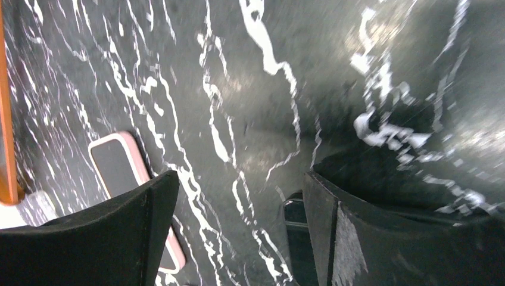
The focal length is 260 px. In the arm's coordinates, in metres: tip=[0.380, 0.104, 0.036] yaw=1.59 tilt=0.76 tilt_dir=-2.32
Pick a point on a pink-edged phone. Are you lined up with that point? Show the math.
Pink-edged phone: at (114, 153)
Spot straight below the gripper: (261, 161)
Gap right in the picture: about -0.155 m
Gap up in the picture: about -0.025 m, after correcting for the viewing angle (in raw pixels, the point is above the landing spot)
Picture right, in the arm's axes = (cos(yaw), sin(yaw)) = (cos(1.59), sin(1.59)) = (-0.019, 1.000)
Picture up, in the arm's axes = (-sin(yaw), cos(yaw)) = (-1.000, -0.019)
Move = gap right * picture right + gap up * picture up = -0.155 * (-0.019, 1.000) + (-0.025) * (-1.000, -0.019) = (0.028, -0.155) m
Goal = tip + move = (0.380, 0.104) + (0.028, -0.155) = (0.408, -0.051) m
Distance to move = sqrt(0.028^2 + (-0.155)^2) = 0.158 m
Lined up (within 0.02 m)? 0.158 >= 0.02, so no
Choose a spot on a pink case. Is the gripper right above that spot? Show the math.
Pink case: at (121, 136)
Spot straight below the gripper: (261, 161)
Gap right in the picture: about -0.139 m
Gap up in the picture: about -0.006 m, after correcting for the viewing angle (in raw pixels, the point is above the landing spot)
Picture right, in the arm's axes = (cos(yaw), sin(yaw)) = (cos(1.59), sin(1.59)) = (-0.019, 1.000)
Picture up, in the arm's axes = (-sin(yaw), cos(yaw)) = (-1.000, -0.019)
Move = gap right * picture right + gap up * picture up = -0.139 * (-0.019, 1.000) + (-0.006) * (-1.000, -0.019) = (0.009, -0.139) m
Goal = tip + move = (0.380, 0.104) + (0.009, -0.139) = (0.389, -0.035) m
Distance to move = sqrt(0.009^2 + (-0.139)^2) = 0.139 m
Lined up (within 0.02 m)? 0.139 >= 0.02, so no
